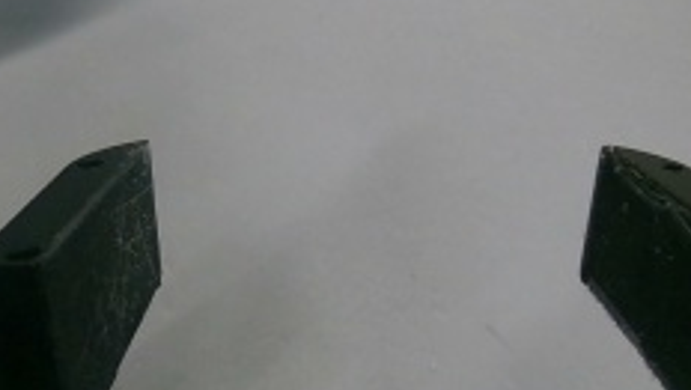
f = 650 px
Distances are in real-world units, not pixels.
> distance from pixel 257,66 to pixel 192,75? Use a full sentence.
The segment joining pixel 257,66 and pixel 192,75 has a length of 1.7 centimeters.
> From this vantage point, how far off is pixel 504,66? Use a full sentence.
Relative to the camera, pixel 504,66 sits at a depth of 18.7 centimeters.
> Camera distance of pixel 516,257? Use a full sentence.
From where the picture was taken, pixel 516,257 is about 15.9 centimeters away.
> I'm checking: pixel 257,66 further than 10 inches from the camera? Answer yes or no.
No.
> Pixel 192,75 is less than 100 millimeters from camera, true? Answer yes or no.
No.
